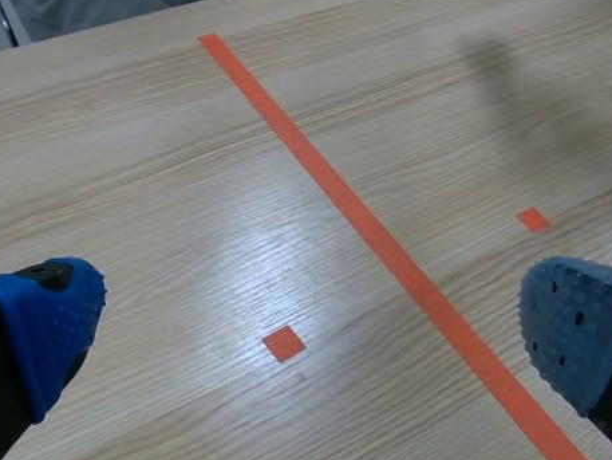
With pixel column 66, row 250 set to zero depth, pixel column 154, row 71 sits at 12 cm.
From the lens, pixel column 371, row 162 is about 40 cm away.
Straight-line distance, pixel column 241, row 239 to pixel column 530, row 140: 25 cm.
Pixel column 371, row 162 and pixel column 66, row 250 sit about 23 cm from each other.
